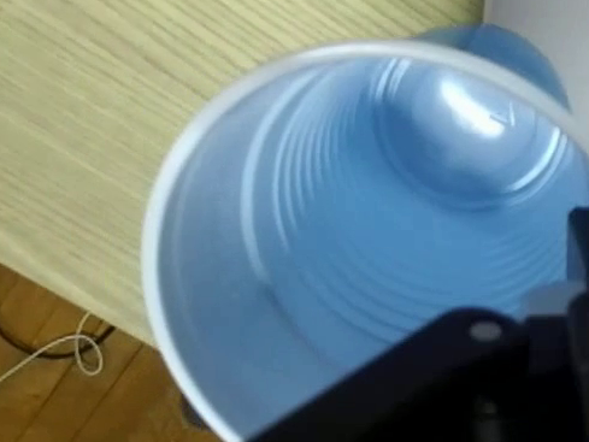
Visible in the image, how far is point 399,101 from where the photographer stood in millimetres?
248

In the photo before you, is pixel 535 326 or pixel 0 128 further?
pixel 0 128

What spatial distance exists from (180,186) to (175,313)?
24 mm

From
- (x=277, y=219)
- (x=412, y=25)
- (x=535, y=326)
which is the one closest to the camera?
(x=535, y=326)

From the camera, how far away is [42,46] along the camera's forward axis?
1.079 feet

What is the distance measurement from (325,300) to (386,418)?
0.102 m

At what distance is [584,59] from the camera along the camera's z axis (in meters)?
0.293

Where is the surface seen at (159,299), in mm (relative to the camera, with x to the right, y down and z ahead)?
(-24, 14, 171)

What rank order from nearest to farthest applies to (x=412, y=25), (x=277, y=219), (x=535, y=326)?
(x=535, y=326)
(x=277, y=219)
(x=412, y=25)

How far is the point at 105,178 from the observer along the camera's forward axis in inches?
13.55

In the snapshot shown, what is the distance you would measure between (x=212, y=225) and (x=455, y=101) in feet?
0.312

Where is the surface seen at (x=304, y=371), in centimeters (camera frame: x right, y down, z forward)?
(0.3, 3.2, 19.2)

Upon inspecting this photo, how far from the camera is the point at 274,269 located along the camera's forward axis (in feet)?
0.652

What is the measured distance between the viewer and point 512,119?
24.6 cm

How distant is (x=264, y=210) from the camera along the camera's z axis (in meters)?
0.198

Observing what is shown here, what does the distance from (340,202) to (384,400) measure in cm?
12.0

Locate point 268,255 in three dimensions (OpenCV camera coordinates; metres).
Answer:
(-0.005, 0.008, 0.198)

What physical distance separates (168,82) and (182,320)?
16.9 cm

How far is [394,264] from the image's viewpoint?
0.222m

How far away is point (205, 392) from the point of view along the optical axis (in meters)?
0.173

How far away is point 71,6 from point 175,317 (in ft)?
0.602

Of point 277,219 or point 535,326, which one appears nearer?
point 535,326
